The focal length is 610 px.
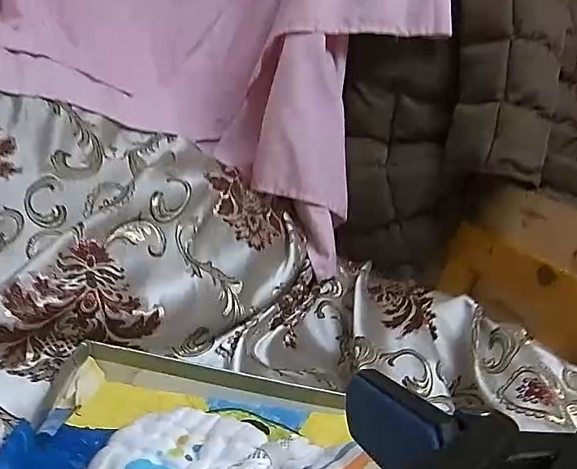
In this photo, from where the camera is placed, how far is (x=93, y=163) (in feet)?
2.17

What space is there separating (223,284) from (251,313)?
0.04 meters

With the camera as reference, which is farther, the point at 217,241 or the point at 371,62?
the point at 371,62

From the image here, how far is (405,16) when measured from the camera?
0.82 meters

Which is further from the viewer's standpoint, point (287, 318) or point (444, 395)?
point (287, 318)

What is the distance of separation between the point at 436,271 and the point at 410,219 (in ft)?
0.28

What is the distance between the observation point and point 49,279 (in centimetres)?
50.2

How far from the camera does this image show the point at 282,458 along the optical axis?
0.33 metres

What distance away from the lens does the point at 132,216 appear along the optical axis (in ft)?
2.03

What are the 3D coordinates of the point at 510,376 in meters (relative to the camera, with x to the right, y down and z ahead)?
(0.218, 0.133, 0.548)

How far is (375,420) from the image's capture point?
0.13 metres

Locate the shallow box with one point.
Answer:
[210, 374]

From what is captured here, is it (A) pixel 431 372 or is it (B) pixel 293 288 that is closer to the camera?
(A) pixel 431 372

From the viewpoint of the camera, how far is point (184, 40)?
1.01 meters

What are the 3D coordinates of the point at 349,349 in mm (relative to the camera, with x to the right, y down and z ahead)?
(71, 126, 671)

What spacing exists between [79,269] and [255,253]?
9.11 inches

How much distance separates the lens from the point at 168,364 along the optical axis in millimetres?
499

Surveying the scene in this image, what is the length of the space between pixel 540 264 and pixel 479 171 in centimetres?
13.9
